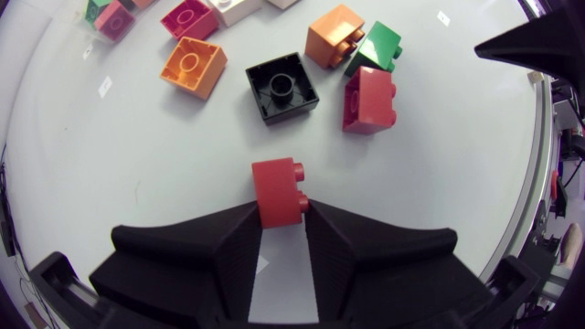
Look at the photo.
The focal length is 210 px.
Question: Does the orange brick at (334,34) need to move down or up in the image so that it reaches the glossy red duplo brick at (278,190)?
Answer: down

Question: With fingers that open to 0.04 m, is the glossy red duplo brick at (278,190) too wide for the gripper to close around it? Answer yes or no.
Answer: no

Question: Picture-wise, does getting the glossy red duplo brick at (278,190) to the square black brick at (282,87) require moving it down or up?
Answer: up

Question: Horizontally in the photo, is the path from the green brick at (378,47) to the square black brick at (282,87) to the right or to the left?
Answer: left

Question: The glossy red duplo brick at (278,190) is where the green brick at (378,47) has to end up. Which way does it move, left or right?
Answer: left

